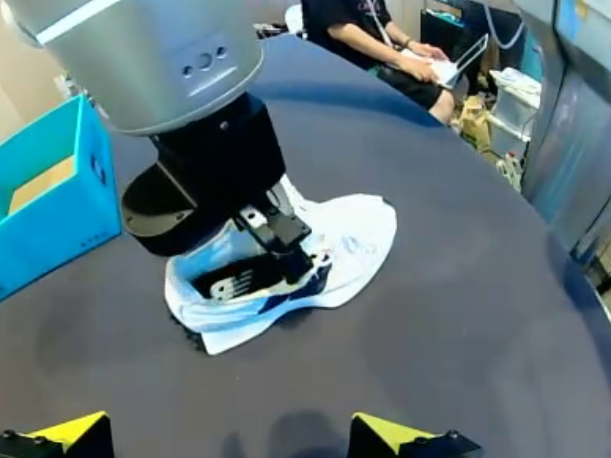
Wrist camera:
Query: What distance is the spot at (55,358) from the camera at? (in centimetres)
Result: 34 centimetres
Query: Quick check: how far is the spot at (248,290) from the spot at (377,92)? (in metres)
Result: 0.57 metres
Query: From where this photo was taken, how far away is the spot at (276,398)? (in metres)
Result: 0.32 metres
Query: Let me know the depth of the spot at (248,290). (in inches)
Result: 14 inches
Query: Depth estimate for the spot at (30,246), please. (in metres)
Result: 0.39 metres
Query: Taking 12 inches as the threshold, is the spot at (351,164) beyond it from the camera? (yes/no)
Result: yes
